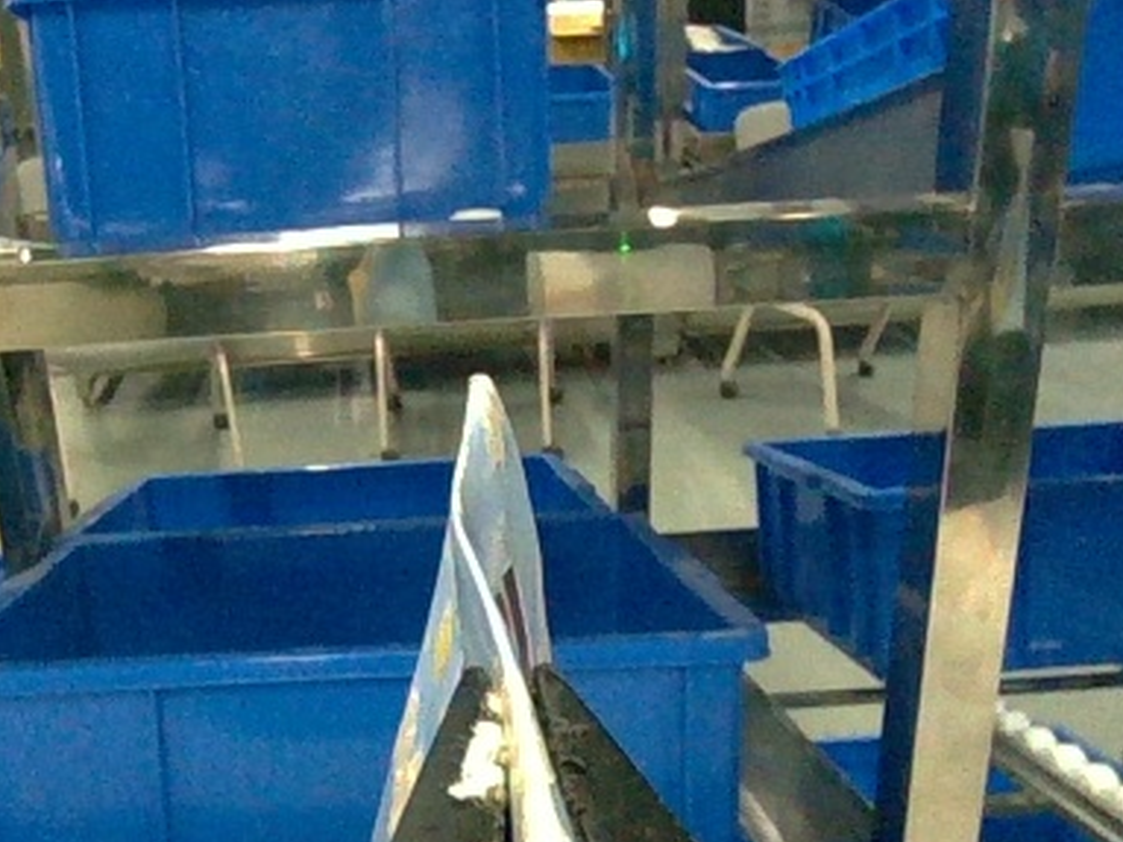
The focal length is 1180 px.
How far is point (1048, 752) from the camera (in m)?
0.88
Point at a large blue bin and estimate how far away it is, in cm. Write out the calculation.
Position in the image: (309, 95)
Edges: (42, 119), (545, 82)
Apparent span = √((545 − 42)² + (119 − 82)²) = 504 px
True span ≈ 32.5 cm
Distance from the camera = focal length × true span ÷ apparent span = 1180 × 32.5 ÷ 504 = 76.1 cm
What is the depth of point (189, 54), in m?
0.75
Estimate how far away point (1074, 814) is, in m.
0.82
